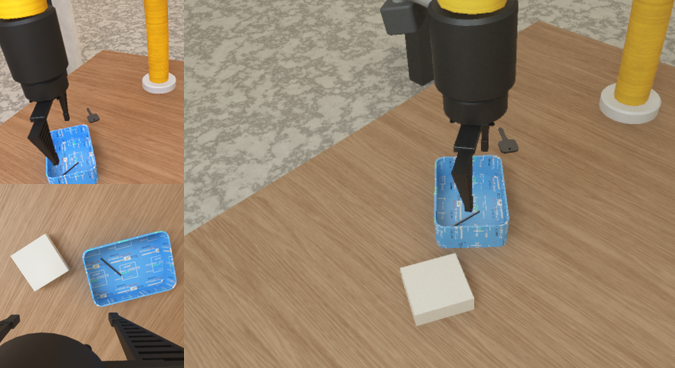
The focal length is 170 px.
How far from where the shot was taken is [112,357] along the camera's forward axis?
32.3cm

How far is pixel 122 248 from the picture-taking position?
0.942 feet

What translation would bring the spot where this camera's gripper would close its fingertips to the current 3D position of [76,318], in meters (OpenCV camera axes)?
(-0.004, 0.038, 0.154)

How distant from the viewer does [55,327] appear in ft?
1.002

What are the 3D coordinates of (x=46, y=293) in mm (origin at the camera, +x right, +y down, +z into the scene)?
(-79, 30, 294)

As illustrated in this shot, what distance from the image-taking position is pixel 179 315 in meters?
0.317

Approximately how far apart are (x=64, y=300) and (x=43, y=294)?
3.8cm

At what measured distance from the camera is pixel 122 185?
0.897 feet

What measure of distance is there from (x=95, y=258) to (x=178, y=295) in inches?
6.26

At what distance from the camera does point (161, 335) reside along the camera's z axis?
32.2cm

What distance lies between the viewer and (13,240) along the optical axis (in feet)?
0.902

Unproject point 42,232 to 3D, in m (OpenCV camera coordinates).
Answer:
(-0.082, -0.072, 0.276)

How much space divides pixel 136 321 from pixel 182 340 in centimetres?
9.3

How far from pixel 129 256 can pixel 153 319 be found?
0.400 ft

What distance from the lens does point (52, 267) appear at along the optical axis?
0.866ft

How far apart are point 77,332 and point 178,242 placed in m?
0.233

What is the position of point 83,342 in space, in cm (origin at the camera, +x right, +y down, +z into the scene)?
(-1.6, 12.2, 31.4)

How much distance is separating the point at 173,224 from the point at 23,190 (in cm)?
24.5

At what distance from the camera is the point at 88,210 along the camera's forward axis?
10.86 inches
